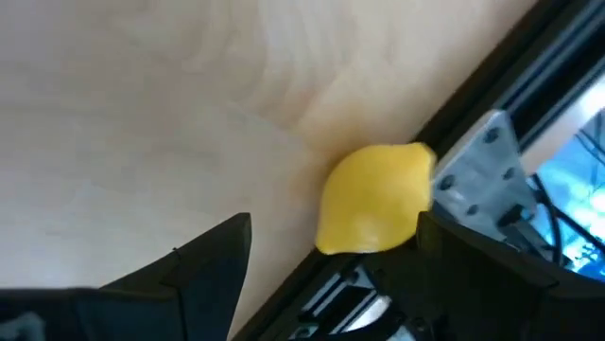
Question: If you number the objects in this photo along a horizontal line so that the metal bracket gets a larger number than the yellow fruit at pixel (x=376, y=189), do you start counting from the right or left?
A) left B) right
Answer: A)

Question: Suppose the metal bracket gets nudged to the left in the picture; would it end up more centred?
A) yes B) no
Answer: A)

